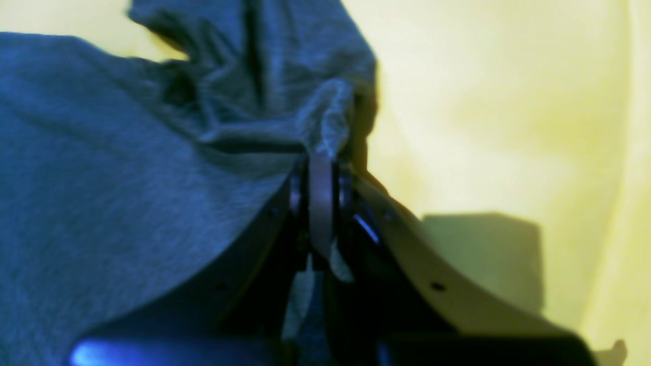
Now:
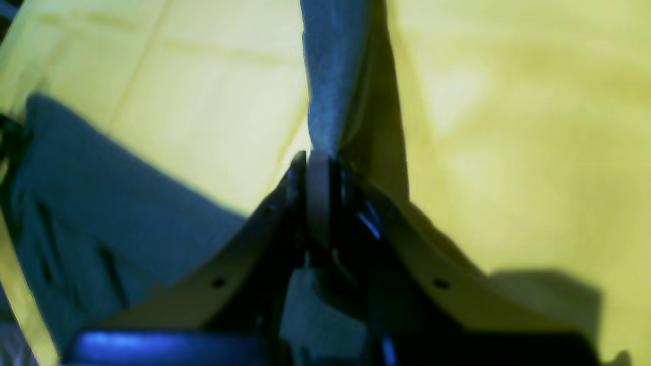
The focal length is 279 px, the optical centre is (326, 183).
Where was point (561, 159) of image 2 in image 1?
hidden
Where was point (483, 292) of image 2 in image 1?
on the gripper
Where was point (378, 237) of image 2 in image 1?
on the gripper
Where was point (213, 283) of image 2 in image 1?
on the gripper
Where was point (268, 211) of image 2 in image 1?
on the gripper
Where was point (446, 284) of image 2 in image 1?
on the gripper
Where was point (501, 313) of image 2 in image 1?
on the gripper
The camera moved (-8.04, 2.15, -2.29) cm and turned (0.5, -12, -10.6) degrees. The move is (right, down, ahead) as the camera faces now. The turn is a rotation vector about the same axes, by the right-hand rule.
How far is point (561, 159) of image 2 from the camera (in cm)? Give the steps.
In image 1: hidden, so can't triangulate
Depth by eye ≈ 14.4 cm
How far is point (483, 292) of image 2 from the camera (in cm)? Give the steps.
In image 1: it moves with the camera, so can't triangulate
Depth by eye ≈ 5.7 cm
